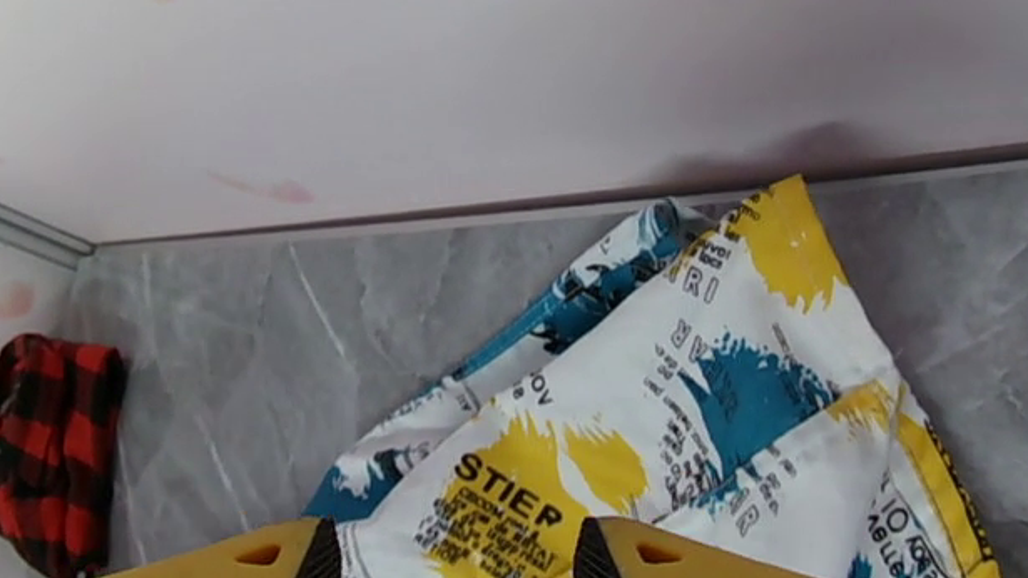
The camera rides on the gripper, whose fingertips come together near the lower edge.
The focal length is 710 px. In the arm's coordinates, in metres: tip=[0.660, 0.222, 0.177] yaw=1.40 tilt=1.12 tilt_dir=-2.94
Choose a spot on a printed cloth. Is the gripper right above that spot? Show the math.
Printed cloth: at (701, 386)
Going straight down, the gripper lands at: (726, 534)
Offset right in the image ≈ -0.004 m
Offset up in the image ≈ 0.049 m
Image right, in the arm's axes = (cos(yaw), sin(yaw)) = (cos(1.40), sin(1.40)) = (0.170, 0.985)
Image up, in the arm's axes = (-sin(yaw), cos(yaw)) = (-0.985, 0.170)
Move = offset right · image right + offset up · image up = -0.004 · (0.170, 0.985) + 0.049 · (-0.985, 0.170) = (-0.049, 0.004) m
New position = tip + move = (0.660, 0.222) + (-0.049, 0.004) = (0.611, 0.226) m
Length of the move = √((-0.049)² + 0.004²) = 0.049 m
Lined up (within 0.02 m)? 0.049 ≥ 0.02, so no
